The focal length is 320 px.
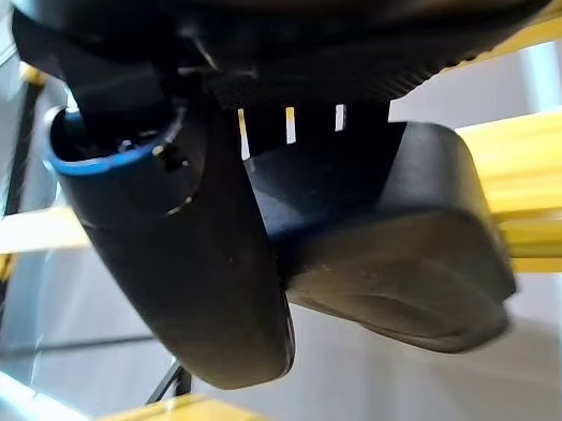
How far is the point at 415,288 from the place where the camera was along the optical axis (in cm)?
9.3

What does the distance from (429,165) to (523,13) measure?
0.041 m

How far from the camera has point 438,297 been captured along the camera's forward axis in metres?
0.097

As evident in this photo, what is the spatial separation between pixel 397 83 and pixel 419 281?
54mm

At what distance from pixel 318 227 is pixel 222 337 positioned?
0.112ft

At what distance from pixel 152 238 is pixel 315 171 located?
2.05 inches

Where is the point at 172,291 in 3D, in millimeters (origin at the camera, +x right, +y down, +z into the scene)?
(-22, 16, 64)

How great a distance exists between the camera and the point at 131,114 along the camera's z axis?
0.053m

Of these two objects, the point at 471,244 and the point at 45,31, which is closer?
the point at 45,31

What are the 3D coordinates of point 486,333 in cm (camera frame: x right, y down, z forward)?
(8.0, 4.8, 12.6)

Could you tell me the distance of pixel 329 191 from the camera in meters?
0.087

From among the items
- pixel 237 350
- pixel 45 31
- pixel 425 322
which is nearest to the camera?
pixel 45 31

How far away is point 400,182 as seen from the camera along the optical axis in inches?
3.32

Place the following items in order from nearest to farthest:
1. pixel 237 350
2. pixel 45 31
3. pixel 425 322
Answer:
1. pixel 45 31
2. pixel 237 350
3. pixel 425 322

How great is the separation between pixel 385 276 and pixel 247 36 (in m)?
0.067

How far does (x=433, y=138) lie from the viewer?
0.098 metres

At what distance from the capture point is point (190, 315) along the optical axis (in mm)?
69

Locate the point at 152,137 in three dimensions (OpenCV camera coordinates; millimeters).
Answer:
(-21, -12, 54)

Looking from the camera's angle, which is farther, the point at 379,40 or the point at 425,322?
the point at 425,322

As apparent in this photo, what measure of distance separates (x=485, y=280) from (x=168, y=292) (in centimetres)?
9.0

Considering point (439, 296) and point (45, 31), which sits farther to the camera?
point (439, 296)

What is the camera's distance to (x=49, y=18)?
4.6 centimetres

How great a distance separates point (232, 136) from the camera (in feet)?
0.216
